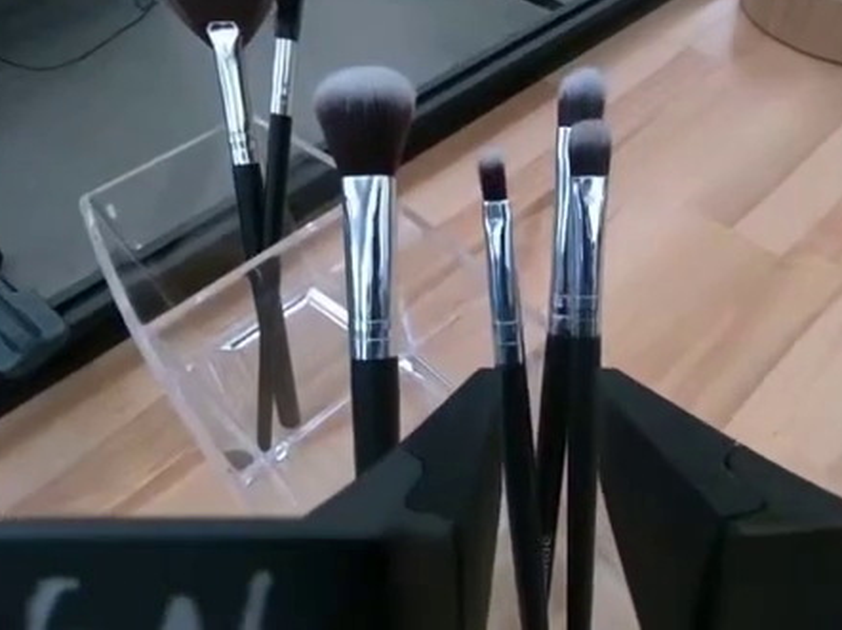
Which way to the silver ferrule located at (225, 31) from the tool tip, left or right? Left
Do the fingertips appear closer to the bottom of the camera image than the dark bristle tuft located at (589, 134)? Yes
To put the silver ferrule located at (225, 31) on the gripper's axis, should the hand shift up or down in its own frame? Up
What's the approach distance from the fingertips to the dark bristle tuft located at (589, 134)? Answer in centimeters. 2.2 cm
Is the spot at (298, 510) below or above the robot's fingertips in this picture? Below
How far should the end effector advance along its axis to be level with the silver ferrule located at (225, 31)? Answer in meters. 0.090 m
